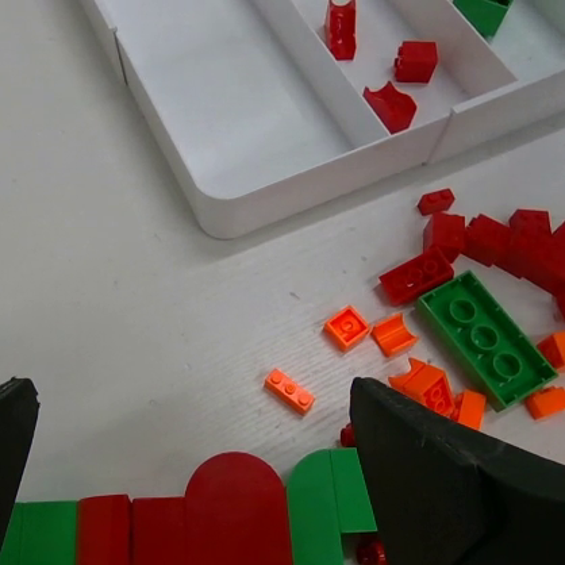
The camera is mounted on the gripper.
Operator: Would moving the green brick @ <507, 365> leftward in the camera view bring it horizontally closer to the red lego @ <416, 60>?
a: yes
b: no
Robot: a
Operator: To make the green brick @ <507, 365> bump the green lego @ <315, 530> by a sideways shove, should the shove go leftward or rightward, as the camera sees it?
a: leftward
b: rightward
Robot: a
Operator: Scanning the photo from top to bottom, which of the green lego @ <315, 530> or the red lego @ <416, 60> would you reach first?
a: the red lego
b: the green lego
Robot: a
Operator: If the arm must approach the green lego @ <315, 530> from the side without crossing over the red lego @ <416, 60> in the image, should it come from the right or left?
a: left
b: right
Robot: a
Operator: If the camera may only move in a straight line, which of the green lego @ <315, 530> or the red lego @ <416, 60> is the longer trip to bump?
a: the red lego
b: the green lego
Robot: a
